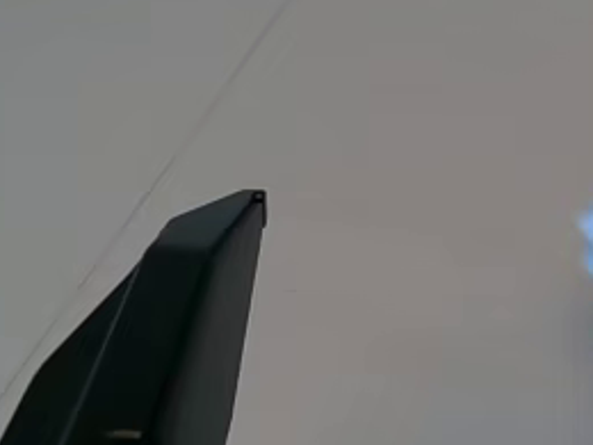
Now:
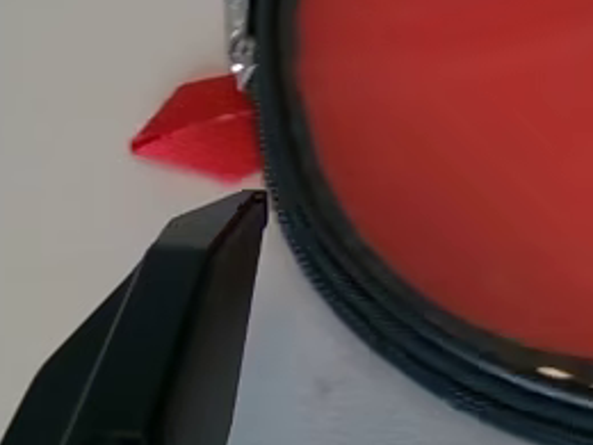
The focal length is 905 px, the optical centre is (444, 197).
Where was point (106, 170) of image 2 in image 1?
out of view
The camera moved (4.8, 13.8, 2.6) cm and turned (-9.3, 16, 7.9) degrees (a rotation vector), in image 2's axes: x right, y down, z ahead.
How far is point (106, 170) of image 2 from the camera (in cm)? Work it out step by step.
Match in image 1: out of view, so can't triangulate
Estimated depth ≈ 18.9 cm
